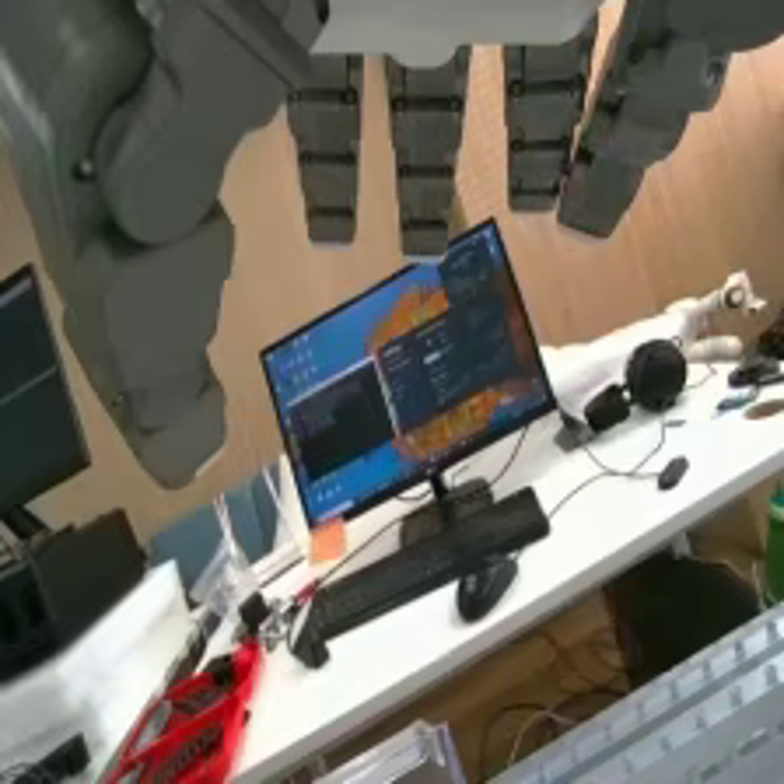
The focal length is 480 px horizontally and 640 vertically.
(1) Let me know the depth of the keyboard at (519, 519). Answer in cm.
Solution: Around 78.3 centimeters.
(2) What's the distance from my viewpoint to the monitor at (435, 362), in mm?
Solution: Around 984 millimeters.
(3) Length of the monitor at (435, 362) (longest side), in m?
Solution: Around 0.539 meters.
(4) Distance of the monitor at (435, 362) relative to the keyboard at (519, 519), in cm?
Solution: Around 31.0 centimeters.
